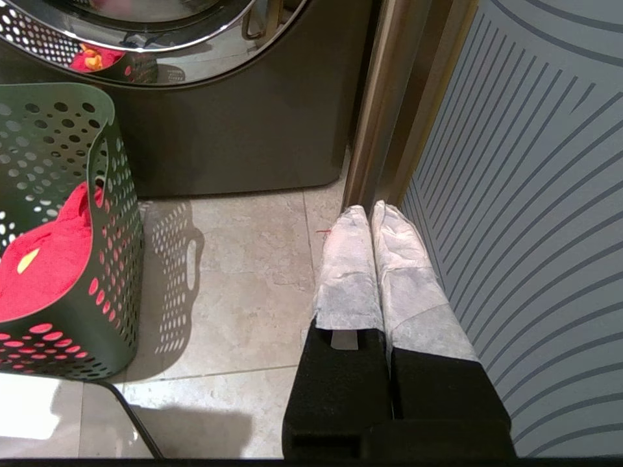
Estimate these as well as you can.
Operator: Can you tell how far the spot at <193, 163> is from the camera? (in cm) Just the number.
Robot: 87.7
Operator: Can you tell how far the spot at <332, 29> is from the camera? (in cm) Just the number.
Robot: 66.9
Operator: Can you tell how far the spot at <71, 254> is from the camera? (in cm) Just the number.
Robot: 63.6
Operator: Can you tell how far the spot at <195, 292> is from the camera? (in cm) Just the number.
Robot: 83.0
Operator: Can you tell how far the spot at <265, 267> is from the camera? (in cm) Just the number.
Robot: 87.0
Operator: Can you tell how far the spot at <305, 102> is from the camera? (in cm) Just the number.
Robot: 78.1
